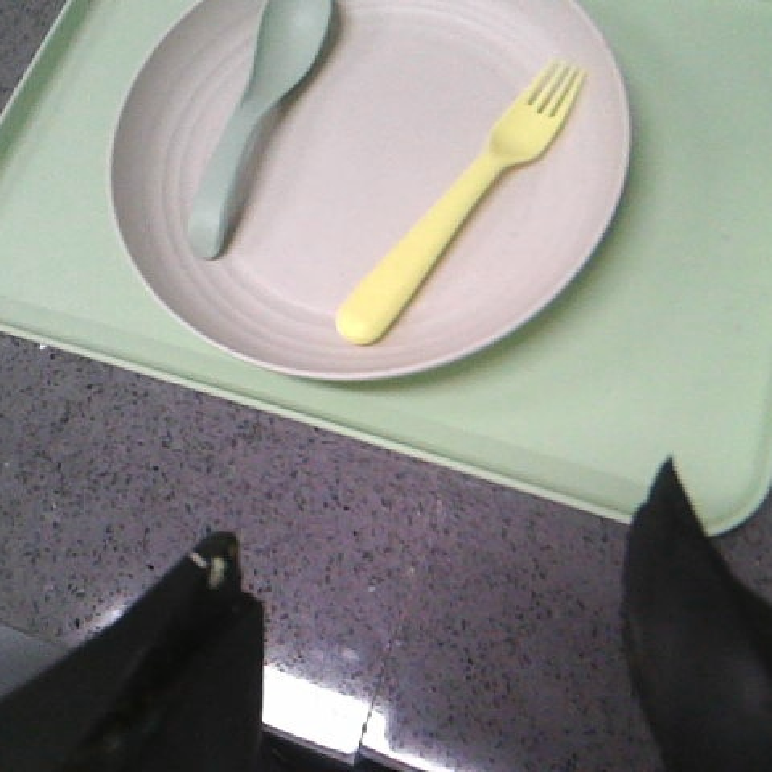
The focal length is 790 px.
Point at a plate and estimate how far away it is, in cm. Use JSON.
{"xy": [412, 84], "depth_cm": 38.3}
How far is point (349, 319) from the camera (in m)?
0.334
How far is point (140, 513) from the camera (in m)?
0.328
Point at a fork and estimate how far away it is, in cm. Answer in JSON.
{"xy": [529, 124], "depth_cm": 36.3}
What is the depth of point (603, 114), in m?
0.343
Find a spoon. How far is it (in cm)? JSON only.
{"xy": [293, 44], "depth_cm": 38.4}
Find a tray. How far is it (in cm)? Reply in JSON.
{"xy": [661, 357], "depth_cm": 32.3}
